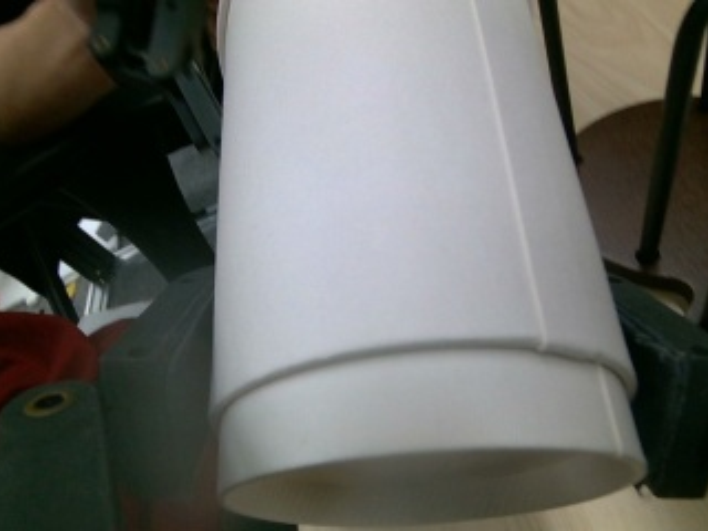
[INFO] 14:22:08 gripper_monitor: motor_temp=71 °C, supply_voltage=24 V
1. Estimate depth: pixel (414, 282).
5.8 centimetres
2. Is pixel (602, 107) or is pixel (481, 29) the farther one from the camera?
Pixel (602, 107)
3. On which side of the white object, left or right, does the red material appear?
Left
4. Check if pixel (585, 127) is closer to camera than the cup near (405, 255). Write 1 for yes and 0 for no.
0
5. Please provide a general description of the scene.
A white paper cup is held upside down or tilted between dark gripper fingers, with a seam running along its side. Around it are dark mechanical parts, some red material at the left edge, and dark legs or bars near a brown surface at the upper right. Part of a person's skin is visible at the upper left.
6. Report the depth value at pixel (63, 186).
41.3 centimetres
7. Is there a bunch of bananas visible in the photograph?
No, there is not.
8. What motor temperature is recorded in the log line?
The recorded motor temperature is 71 °C.
